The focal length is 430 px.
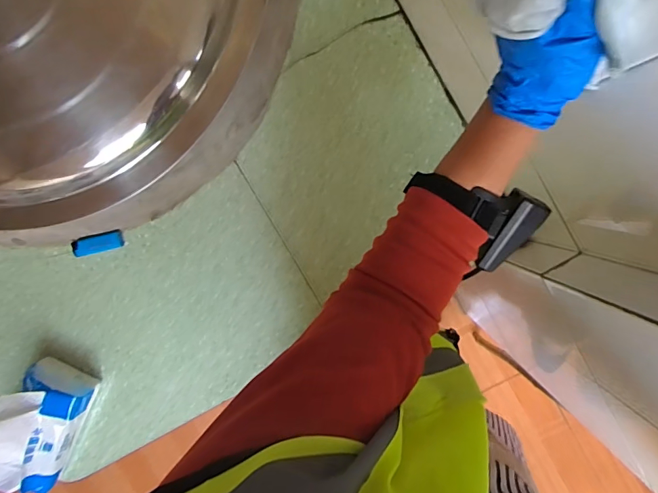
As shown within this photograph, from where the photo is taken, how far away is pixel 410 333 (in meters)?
0.316

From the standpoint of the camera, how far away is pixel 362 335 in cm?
28.2

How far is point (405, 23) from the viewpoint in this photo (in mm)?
586

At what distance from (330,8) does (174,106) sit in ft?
0.816

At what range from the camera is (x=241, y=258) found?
637mm

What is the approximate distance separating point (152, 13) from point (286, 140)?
0.771 ft

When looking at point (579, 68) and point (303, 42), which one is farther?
point (303, 42)

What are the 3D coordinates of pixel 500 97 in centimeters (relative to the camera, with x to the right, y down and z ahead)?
(12.1, -10.5, 30.9)

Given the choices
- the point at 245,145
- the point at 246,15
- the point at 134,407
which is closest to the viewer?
the point at 246,15

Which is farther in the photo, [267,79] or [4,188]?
[4,188]

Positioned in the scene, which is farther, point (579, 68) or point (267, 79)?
point (267, 79)

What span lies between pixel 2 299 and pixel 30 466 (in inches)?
9.90

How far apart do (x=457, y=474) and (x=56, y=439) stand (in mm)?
622

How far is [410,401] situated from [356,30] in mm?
478

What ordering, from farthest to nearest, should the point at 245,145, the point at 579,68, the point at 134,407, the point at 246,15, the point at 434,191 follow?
the point at 134,407 > the point at 245,145 > the point at 246,15 > the point at 434,191 > the point at 579,68

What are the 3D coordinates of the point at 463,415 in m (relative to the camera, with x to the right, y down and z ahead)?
(0.102, 0.128, 0.337)

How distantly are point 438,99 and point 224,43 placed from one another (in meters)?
0.296

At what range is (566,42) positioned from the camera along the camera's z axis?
25.6 centimetres

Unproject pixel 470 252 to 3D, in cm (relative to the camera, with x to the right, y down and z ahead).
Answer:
(10.9, 0.4, 34.0)

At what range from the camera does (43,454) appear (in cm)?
63.0

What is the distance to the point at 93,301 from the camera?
65.6 centimetres

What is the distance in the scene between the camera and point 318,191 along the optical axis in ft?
2.040

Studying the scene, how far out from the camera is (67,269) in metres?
0.646
